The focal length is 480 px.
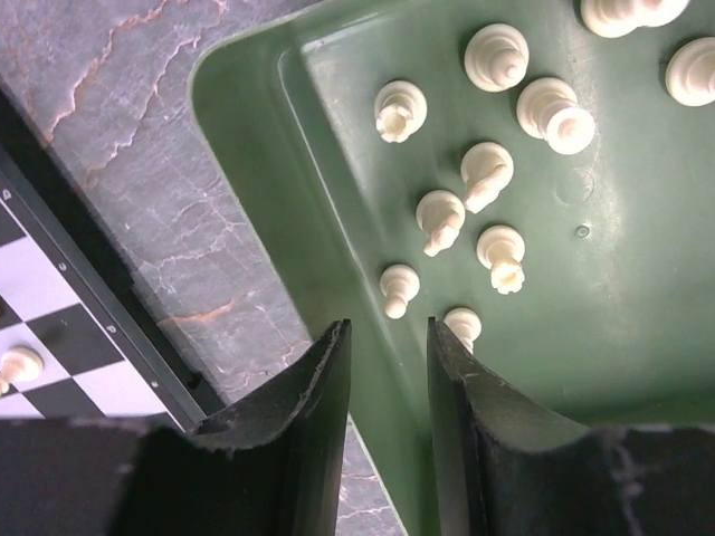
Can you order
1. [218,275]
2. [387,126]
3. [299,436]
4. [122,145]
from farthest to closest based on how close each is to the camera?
[218,275] > [122,145] > [387,126] > [299,436]

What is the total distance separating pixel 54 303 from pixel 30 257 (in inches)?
0.84

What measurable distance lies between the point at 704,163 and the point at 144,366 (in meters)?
0.235

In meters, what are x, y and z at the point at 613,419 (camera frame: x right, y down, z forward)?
(0.115, 0.068, 0.207)

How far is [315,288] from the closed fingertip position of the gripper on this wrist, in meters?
0.029

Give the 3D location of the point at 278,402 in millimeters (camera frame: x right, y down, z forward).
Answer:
(-13, 23, 84)

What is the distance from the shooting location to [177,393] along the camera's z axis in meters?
0.225

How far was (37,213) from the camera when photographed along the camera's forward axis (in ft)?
0.617

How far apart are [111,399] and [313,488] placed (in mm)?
194

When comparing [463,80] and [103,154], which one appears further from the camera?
[103,154]

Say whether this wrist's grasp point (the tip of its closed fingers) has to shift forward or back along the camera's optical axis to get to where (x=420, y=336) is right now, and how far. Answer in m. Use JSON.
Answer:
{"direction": "forward", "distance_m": 0.059}

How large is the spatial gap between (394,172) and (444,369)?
0.094m

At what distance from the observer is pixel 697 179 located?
0.522 feet

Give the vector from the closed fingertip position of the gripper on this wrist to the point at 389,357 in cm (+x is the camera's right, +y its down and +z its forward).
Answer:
(0.4, 2.0, 6.2)

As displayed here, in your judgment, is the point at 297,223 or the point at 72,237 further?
the point at 72,237

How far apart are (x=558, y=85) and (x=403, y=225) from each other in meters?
0.072

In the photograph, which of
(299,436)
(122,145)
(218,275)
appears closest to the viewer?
(299,436)

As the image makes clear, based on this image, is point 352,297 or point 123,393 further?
point 123,393

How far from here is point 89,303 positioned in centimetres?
20.5

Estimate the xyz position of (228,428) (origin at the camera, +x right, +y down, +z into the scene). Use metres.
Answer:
(-0.018, 0.023, 0.070)

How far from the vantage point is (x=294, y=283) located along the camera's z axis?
148 millimetres

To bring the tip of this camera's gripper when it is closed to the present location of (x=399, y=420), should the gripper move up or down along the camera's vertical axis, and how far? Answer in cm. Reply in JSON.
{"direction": "down", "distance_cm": 4.7}

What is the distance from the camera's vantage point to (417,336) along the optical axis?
8.18 inches

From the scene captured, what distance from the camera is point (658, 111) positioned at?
0.151m

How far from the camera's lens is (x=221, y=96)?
0.132m

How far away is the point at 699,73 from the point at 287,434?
0.156 meters

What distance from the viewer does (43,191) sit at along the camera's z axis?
0.634 feet
